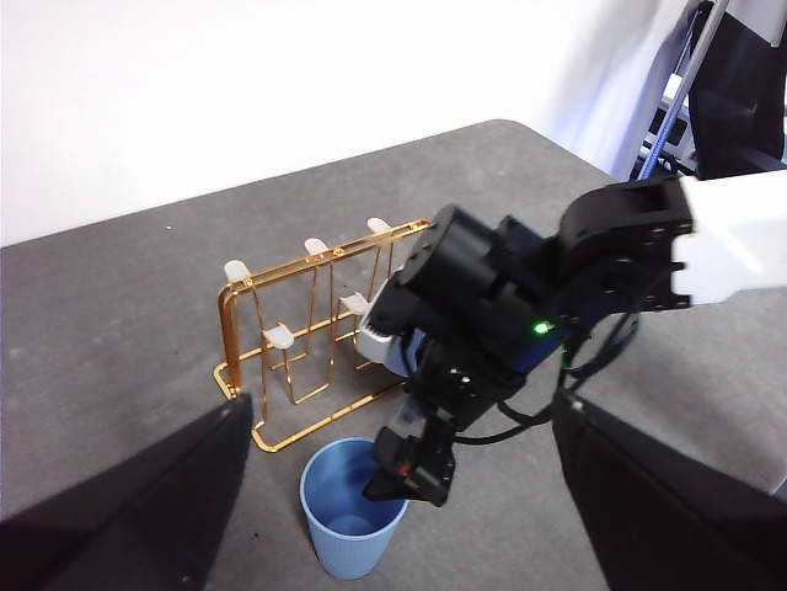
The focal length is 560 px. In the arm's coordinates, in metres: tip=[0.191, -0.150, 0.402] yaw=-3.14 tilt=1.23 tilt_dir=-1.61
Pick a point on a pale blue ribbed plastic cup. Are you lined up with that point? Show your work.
Pale blue ribbed plastic cup: at (359, 544)
Where the gripper would land, going straight down: below the image
Gap right in the image ~ -0.001 m
Gap up in the image ~ 0.116 m
Image right, in the arm's axes = (cos(yaw), sin(yaw)) = (cos(-3.14), sin(-3.14)) = (-1.000, -0.002)
Image up, in the arm's axes = (-sin(yaw), cos(yaw)) = (0.002, -1.000)
Move = gap right * image right + gap up * image up = -0.001 * (-1.000, -0.002) + 0.116 * (0.002, -1.000) = (0.001, -0.116) m
Goal = tip + move = (0.191, -0.150) + (0.001, -0.116) = (0.192, -0.266) m
Distance to move = sqrt(0.001**2 + (-0.116)**2) = 0.116 m
Lined up (within 0.02 m)? 0.116 >= 0.02, so no
